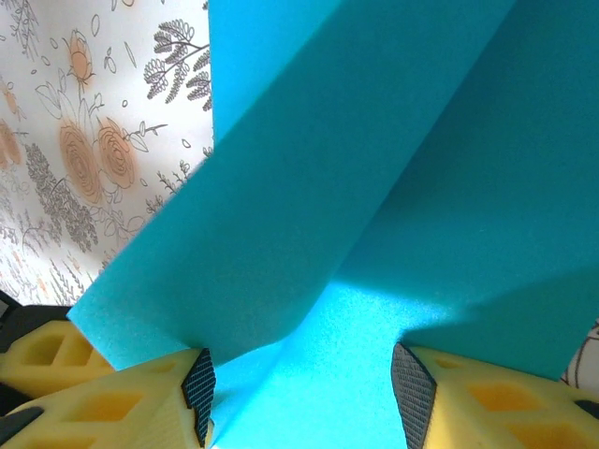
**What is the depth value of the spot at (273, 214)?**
0.075 metres

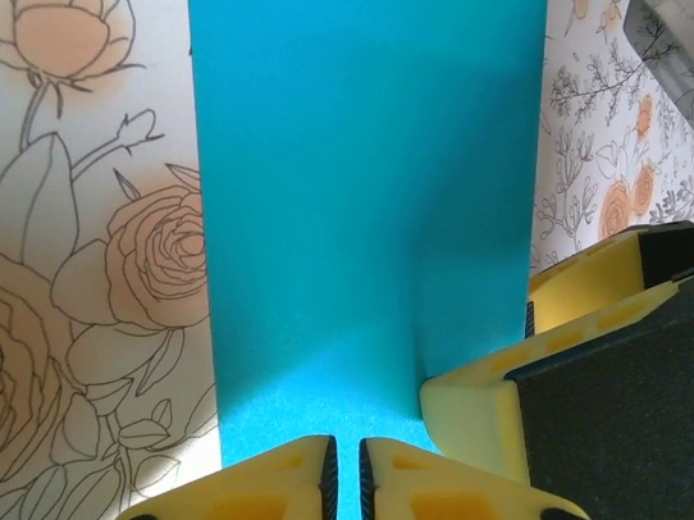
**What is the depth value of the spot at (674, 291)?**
0.093 metres

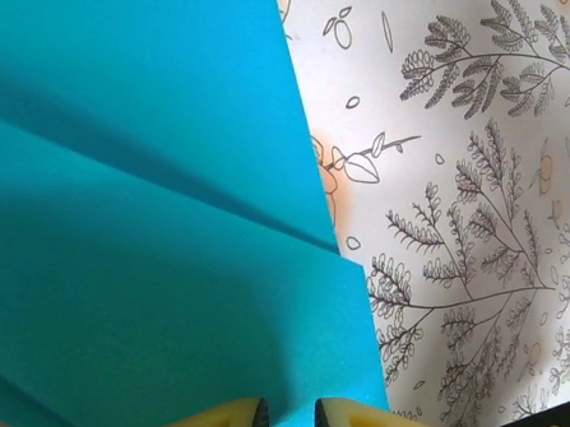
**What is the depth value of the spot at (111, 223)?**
0.071 metres

